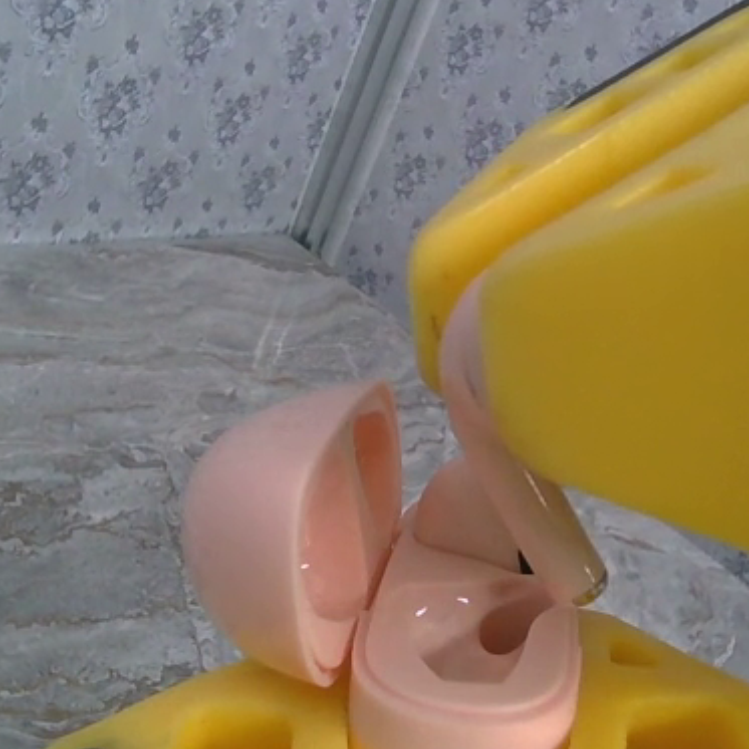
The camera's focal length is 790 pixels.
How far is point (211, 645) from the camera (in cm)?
35.2
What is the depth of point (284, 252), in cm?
73.4
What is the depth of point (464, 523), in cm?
7.6
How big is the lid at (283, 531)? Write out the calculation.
Actual size ≈ 2.5 cm
Edges: (237, 645), (343, 386)
Apparent size = √((343 − 237)² + (645 − 386)²) = 280 px
